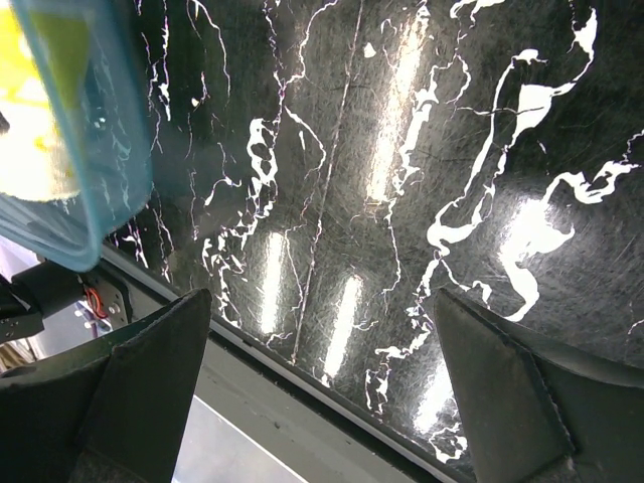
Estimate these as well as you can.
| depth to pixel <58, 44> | 21.9 cm |
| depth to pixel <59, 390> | 6.6 cm |
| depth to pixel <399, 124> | 20.0 cm |
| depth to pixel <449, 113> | 18.4 cm |
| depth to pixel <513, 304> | 20.9 cm |
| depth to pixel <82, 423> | 7.1 cm |
